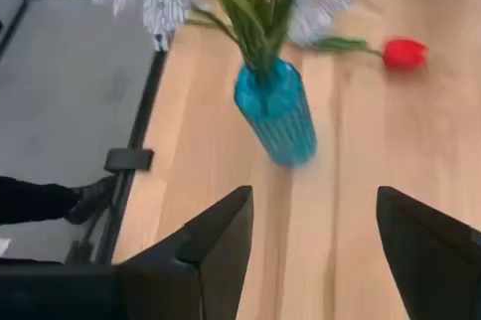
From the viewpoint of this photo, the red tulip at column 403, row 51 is 33.4 centimetres away.
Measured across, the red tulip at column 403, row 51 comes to 4.2 centimetres.
